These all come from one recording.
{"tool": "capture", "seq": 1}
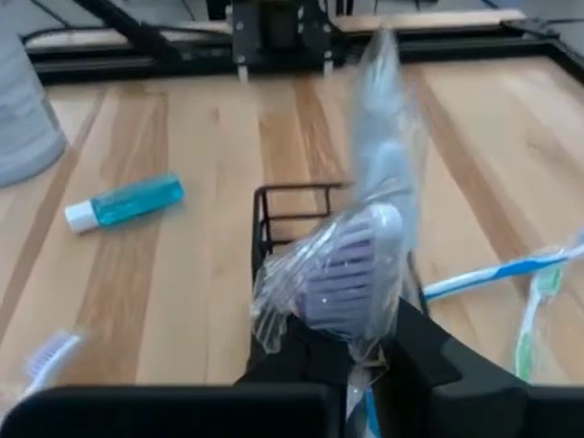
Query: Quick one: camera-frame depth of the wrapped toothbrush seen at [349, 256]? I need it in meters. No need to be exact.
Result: roughly 0.08 meters
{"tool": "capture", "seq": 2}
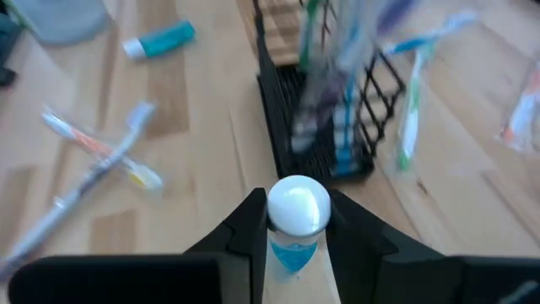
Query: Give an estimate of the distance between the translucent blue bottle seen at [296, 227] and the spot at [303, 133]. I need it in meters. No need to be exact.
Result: roughly 0.10 meters
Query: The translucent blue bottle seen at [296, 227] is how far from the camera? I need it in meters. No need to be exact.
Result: roughly 0.09 meters
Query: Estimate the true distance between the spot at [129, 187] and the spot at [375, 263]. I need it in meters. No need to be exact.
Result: roughly 0.24 meters
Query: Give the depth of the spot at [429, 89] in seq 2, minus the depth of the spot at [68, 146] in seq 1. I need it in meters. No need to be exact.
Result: -0.14 meters
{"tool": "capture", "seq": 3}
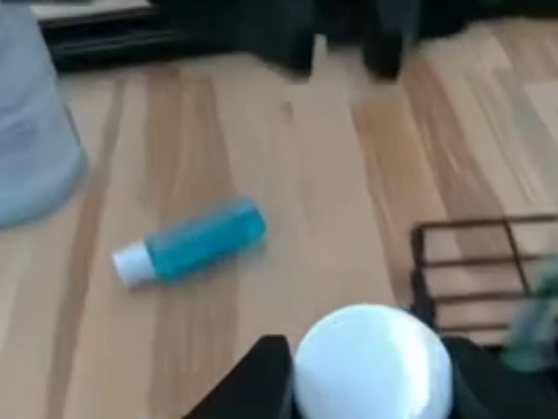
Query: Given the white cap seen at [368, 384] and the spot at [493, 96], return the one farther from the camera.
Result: the spot at [493, 96]
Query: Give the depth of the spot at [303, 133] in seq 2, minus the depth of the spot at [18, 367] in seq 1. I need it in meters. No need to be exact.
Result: -0.09 meters
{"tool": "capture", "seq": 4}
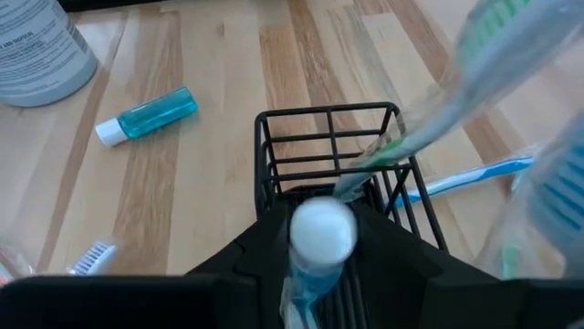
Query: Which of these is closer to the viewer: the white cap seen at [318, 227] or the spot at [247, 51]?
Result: the white cap seen at [318, 227]
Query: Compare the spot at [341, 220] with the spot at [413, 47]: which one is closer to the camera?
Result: the spot at [341, 220]
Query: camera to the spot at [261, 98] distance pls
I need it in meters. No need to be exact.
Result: roughly 0.30 meters
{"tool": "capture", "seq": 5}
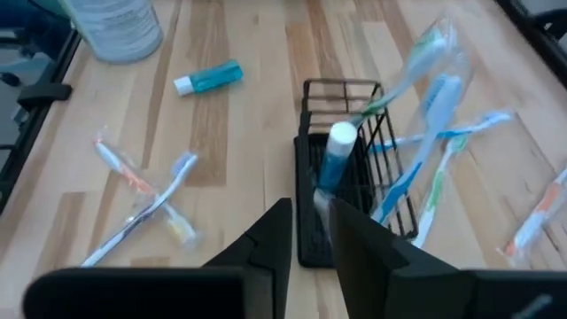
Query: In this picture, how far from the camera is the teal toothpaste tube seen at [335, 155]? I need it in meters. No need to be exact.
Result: roughly 0.25 meters
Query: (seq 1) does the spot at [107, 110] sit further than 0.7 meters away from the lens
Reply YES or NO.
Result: NO
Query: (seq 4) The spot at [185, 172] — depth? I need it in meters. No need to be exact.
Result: roughly 0.26 meters
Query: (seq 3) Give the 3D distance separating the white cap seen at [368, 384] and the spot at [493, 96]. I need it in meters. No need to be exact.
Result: roughly 0.46 meters
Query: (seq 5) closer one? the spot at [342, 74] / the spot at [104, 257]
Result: the spot at [104, 257]
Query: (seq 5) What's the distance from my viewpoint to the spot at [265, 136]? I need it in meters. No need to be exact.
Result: roughly 0.36 meters
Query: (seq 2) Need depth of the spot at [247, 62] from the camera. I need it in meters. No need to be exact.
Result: roughly 0.34 meters
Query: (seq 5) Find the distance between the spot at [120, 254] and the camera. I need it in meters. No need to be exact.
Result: roughly 0.28 meters
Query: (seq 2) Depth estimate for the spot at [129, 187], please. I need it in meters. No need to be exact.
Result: roughly 0.25 meters
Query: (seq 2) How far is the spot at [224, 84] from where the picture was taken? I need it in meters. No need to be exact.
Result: roughly 0.32 meters
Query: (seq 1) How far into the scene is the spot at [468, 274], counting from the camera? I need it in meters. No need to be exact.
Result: roughly 0.29 meters
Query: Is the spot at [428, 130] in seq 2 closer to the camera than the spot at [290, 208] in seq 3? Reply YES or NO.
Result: YES
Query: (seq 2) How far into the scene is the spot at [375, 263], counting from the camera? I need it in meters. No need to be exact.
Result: roughly 0.06 meters
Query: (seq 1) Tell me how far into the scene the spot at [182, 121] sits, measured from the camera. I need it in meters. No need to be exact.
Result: roughly 0.47 meters
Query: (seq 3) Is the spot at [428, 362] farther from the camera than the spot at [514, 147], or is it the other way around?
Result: the spot at [514, 147]
